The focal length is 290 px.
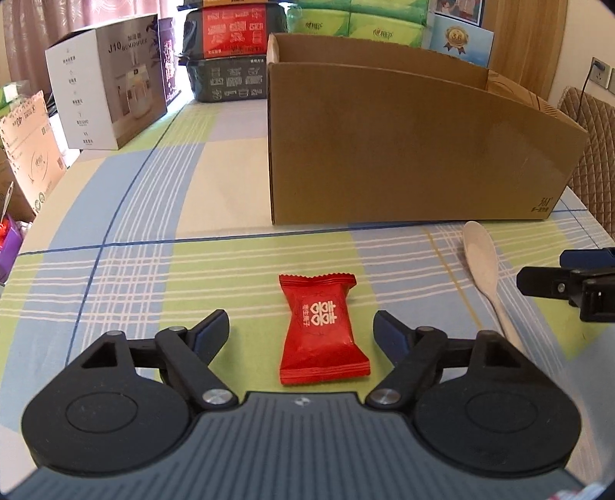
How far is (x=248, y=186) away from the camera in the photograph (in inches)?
10.69

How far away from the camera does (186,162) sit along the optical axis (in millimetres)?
300

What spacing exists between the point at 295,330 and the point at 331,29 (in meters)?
0.501

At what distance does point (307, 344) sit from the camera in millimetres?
145

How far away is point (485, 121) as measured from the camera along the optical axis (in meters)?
0.166

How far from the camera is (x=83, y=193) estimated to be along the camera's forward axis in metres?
0.258

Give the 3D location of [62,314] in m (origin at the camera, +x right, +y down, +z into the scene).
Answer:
(-0.183, 0.054, 0.157)

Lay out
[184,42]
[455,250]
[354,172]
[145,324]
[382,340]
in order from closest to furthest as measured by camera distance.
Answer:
[382,340] → [145,324] → [354,172] → [455,250] → [184,42]

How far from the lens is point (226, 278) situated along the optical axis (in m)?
0.197

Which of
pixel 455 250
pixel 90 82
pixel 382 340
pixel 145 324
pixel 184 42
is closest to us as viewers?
pixel 382 340

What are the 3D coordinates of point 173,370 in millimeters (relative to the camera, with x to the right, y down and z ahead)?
(-38, 37, 72)

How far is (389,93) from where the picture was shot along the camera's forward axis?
0.153 meters

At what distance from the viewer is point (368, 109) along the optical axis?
0.162 meters

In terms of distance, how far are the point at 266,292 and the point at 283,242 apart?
0.160 ft

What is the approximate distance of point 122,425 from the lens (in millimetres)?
43

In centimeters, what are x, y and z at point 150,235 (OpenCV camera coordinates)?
(-12.9, -0.8, 22.1)

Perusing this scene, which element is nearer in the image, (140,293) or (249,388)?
(249,388)

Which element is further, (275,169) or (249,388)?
(275,169)

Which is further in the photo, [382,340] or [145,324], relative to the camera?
[145,324]

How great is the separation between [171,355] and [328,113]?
0.505ft

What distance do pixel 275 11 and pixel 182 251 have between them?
408 millimetres

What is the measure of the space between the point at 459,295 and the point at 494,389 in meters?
0.155

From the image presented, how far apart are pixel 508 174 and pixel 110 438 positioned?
300 mm
